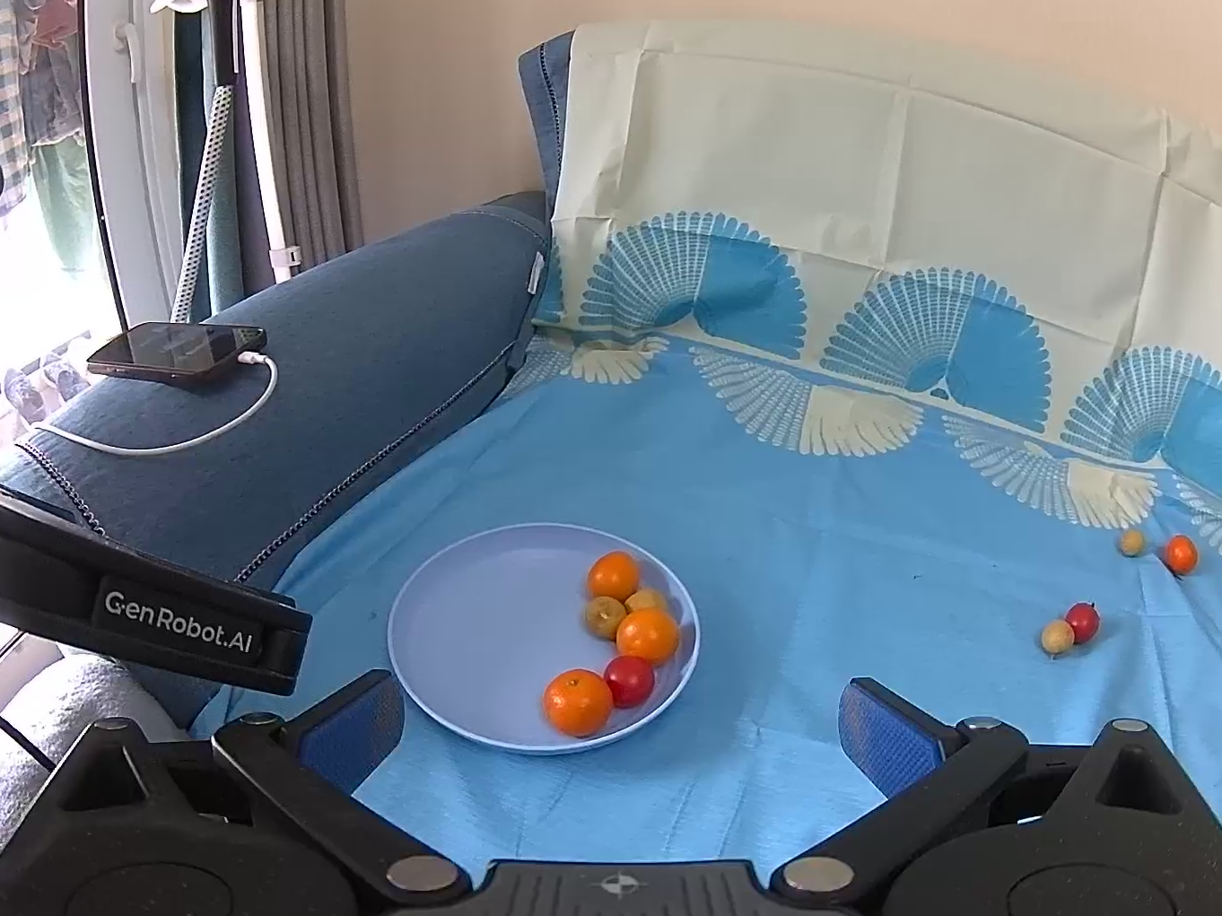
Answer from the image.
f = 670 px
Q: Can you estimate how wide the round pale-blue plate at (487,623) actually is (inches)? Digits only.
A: 7.5
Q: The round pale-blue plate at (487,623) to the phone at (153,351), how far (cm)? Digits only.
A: 32.2
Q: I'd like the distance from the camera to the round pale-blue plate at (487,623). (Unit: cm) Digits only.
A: 42.9
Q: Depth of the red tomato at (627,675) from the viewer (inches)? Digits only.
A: 14.9
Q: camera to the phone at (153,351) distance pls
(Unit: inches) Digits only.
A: 15.6
